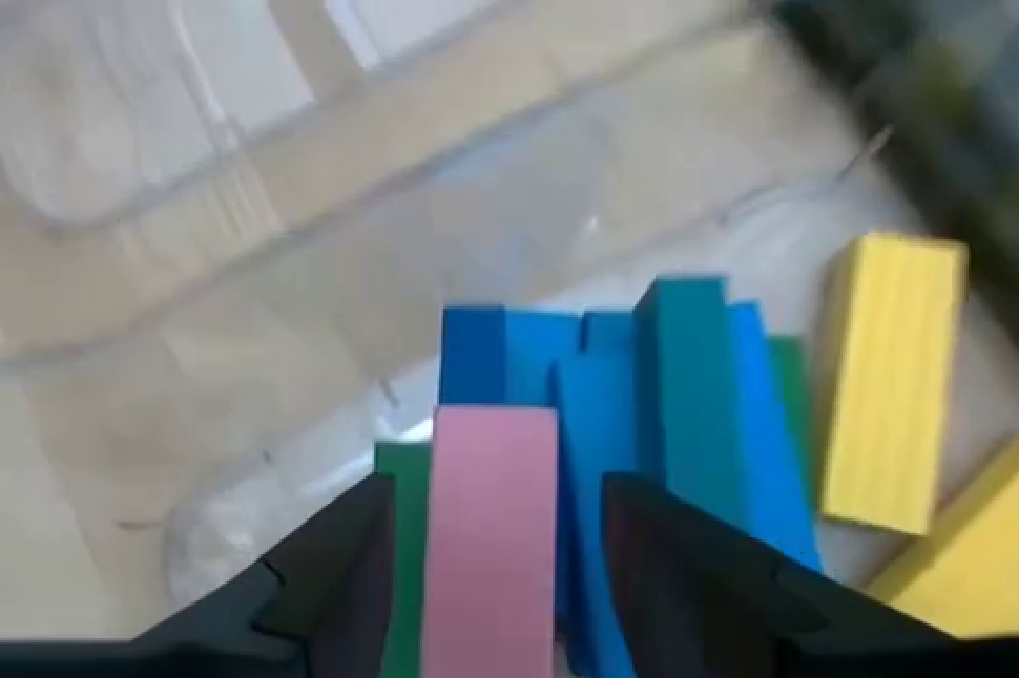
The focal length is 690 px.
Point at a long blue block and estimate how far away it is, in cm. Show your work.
Position in the image: (685, 339)
Endpoints: (638, 409), (736, 401)
Size in the image = sqrt((736 - 638)^2 + (409 - 401)^2) = 98 px
Real size ≈ 1.9 cm
Distance = focal length * real size / size in the image = 690 * 1.9 / 98 = 13.4 cm
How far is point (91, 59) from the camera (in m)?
0.22
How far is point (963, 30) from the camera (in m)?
0.17
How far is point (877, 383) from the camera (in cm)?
16.2
